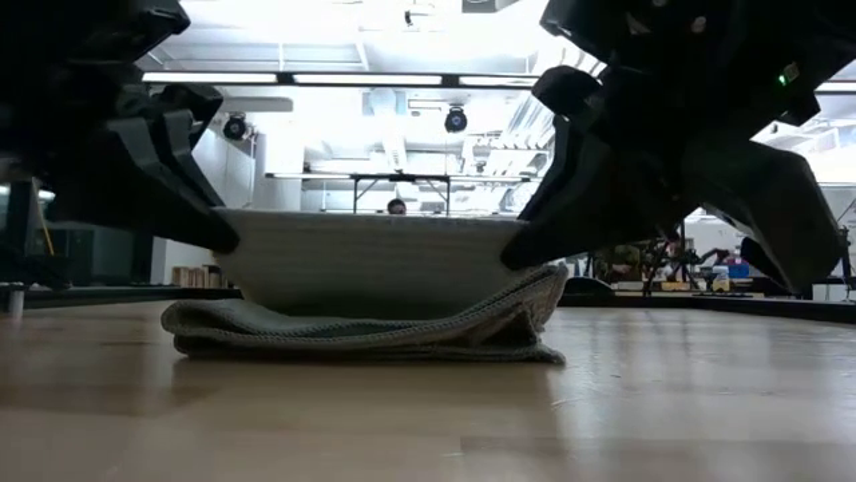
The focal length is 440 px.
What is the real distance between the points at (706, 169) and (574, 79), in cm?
13.2
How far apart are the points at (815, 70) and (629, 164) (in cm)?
8.4
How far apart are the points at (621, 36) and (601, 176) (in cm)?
5.5
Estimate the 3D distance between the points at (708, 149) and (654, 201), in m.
0.047
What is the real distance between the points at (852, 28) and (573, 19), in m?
0.109
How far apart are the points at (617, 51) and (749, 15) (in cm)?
4.8
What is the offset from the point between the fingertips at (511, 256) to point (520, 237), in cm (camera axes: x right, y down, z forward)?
0.3, -1.0, -0.8
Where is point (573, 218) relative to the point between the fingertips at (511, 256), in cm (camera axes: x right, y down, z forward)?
2.5, -1.9, -2.4
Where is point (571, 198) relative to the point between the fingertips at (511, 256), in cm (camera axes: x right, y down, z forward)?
2.3, -2.8, -2.8
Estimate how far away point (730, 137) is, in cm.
13.6
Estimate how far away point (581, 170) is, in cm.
22.3
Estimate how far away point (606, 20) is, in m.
0.161
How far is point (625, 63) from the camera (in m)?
0.195
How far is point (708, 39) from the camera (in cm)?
15.1
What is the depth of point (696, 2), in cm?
14.4
